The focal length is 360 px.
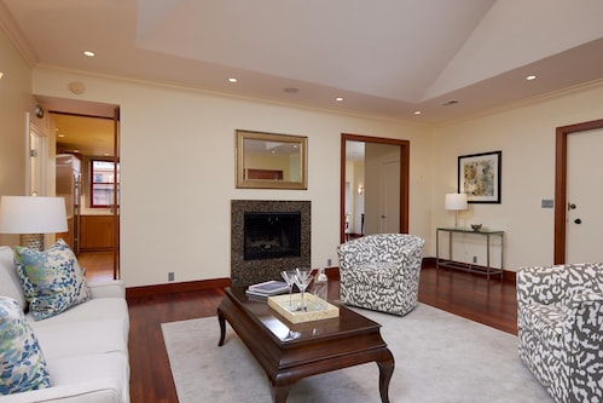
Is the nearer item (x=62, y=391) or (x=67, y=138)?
(x=62, y=391)

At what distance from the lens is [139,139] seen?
4418 mm

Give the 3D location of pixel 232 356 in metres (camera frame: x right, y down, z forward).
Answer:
(-0.51, 1.17, 2.70)

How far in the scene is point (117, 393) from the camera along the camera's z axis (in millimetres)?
1178

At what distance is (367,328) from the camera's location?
6.47ft

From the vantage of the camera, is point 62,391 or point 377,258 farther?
point 377,258

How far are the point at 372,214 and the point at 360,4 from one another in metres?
4.87

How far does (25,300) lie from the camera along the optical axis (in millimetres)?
2293

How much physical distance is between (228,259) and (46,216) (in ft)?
7.84

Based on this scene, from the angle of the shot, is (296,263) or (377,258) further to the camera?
(296,263)

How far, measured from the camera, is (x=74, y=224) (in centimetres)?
790

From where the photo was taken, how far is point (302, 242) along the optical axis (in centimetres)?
535

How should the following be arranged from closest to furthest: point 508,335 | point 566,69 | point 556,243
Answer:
point 508,335 < point 566,69 < point 556,243

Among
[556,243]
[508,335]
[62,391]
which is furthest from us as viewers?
[556,243]

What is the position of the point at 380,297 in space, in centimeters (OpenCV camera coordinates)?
(81, 98, 361)

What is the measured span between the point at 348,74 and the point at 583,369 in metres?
3.61

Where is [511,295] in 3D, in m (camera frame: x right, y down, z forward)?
(2.61, 1.17, 4.29)

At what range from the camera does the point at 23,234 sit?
2.90m

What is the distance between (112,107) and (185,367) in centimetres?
332

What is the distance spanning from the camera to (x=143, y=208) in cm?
443

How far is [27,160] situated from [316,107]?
358 cm

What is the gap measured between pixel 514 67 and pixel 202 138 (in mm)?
3739

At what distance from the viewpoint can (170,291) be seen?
15.0 feet
